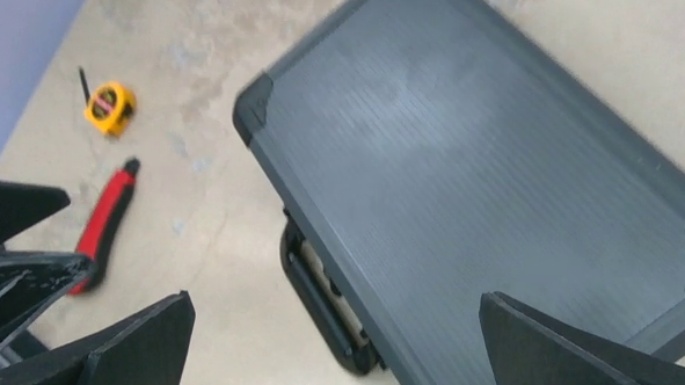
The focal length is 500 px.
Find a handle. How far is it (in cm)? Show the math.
Pixel: (357, 357)
Opposite edges: (281, 238), (367, 373)
Size in the image = sqrt((367 - 281)^2 + (373 - 238)^2) = 160 px
True size: about 13.4 cm
Distance = focal length * true size / size in the image = 500 * 13.4 / 160 = 41.9 cm
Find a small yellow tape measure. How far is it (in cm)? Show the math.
Pixel: (111, 101)
Opposite edges: (90, 123), (111, 81)
Size in the image = sqrt((111 - 90)^2 + (123 - 81)^2) = 47 px
True size: about 5.5 cm
Distance = focal length * true size / size in the image = 500 * 5.5 / 47 = 58.5 cm
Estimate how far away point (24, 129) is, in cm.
67.2
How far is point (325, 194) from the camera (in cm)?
35.9
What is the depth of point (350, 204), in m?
0.35
